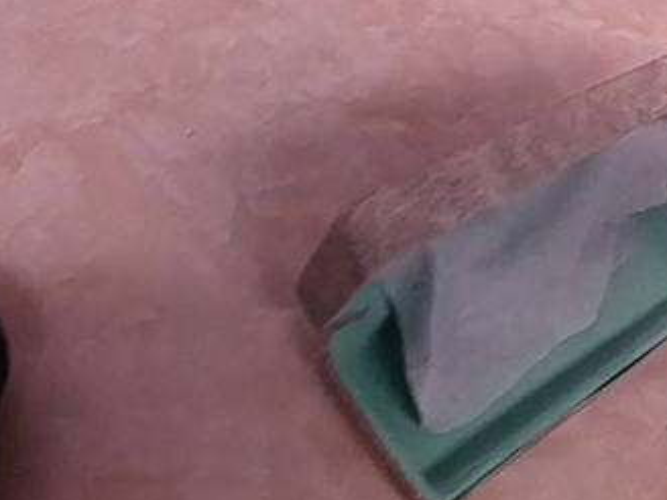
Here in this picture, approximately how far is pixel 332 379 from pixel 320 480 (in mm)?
33

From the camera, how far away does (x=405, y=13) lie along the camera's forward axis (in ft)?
0.99

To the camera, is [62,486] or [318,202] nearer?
[62,486]

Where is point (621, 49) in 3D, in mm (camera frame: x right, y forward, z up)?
(138, 321, 99)

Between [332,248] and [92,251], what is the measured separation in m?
0.10

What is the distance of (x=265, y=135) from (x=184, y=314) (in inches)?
2.94

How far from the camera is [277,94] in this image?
27.1 cm

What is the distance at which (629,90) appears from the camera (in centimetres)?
19.3

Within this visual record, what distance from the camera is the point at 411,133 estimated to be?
27.5 cm

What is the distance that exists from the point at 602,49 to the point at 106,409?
0.27 metres

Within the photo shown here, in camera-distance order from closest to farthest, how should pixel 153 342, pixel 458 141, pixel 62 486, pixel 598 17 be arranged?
1. pixel 62 486
2. pixel 153 342
3. pixel 458 141
4. pixel 598 17

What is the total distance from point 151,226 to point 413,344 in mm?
97

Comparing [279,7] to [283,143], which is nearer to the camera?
[283,143]

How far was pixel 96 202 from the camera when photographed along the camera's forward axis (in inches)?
9.44

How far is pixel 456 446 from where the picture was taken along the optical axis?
22.0cm

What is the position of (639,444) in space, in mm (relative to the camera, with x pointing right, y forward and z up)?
(110, 236, -70)

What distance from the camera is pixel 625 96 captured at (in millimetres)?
192

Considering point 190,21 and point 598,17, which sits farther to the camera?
point 598,17

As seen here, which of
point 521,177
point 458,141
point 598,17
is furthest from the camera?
point 598,17

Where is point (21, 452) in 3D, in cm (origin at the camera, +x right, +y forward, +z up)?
(-9.7, 20.1, -6.0)

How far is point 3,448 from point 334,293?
0.12 meters

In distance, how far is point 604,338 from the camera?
0.812 ft

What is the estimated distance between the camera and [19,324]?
21.7 centimetres
